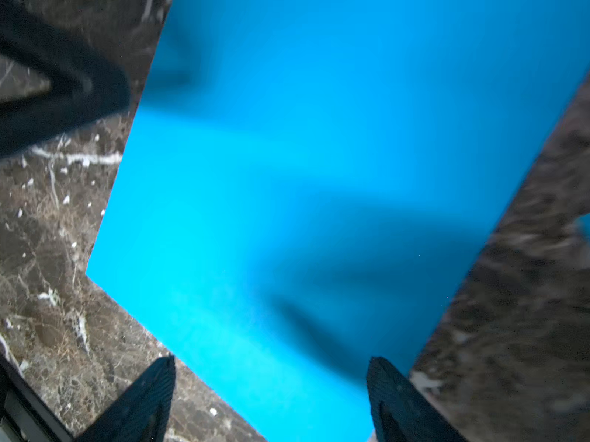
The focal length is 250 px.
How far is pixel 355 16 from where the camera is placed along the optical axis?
11.3 centimetres

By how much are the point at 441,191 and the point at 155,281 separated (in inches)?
6.11

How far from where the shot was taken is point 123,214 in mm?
151

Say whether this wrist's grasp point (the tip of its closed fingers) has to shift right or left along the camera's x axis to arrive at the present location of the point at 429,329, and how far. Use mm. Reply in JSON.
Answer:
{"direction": "right", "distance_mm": 64}

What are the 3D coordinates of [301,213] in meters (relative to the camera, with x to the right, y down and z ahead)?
(0.002, -0.003, 0.118)

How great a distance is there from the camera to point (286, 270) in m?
0.120

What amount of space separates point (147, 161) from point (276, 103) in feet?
0.286

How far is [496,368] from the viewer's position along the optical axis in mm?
108

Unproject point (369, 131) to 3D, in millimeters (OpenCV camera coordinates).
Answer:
(31, -35, 111)

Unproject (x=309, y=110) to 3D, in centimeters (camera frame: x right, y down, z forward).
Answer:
(0.6, -4.7, 11.7)

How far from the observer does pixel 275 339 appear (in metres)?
0.122

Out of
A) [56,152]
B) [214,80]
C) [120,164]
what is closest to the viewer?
[214,80]

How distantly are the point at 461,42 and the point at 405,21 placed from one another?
0.073 ft

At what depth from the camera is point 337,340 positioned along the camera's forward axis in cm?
11.5

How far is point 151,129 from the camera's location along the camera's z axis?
0.143 metres

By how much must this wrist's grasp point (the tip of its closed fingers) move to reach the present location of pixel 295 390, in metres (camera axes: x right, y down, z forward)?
(0.010, 0.024, 0.026)

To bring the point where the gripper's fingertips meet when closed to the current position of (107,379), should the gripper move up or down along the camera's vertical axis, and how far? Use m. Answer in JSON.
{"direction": "down", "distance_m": 0.056}

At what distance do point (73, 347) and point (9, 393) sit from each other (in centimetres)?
10.8

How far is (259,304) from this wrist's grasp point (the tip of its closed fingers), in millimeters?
34

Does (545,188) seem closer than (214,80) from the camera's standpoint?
Yes

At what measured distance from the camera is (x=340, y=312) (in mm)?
114

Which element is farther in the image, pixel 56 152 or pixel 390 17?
pixel 56 152

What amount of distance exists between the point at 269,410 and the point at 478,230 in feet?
0.400

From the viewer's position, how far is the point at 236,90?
0.415 ft

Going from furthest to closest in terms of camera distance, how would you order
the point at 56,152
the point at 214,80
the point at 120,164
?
the point at 56,152 → the point at 120,164 → the point at 214,80

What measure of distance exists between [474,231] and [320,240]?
59 mm

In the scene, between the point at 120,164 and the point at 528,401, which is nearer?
the point at 528,401
